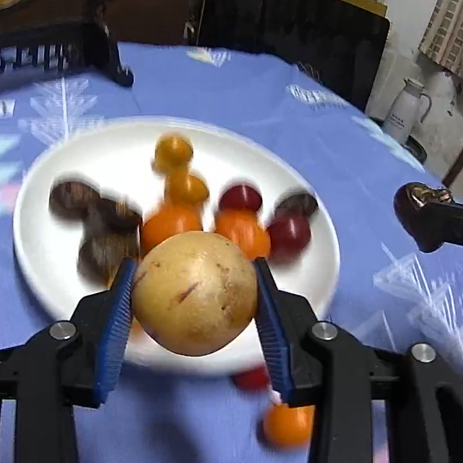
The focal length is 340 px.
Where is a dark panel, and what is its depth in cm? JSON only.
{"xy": [296, 41], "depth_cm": 128.1}
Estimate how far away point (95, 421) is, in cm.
15.2
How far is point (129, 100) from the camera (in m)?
0.46
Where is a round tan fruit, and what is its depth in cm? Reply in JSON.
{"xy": [196, 295], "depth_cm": 9.3}
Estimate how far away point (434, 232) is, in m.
0.14
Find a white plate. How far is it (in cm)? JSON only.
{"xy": [65, 163], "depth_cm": 28.1}
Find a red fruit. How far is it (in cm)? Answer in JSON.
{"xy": [252, 377], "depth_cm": 17.7}
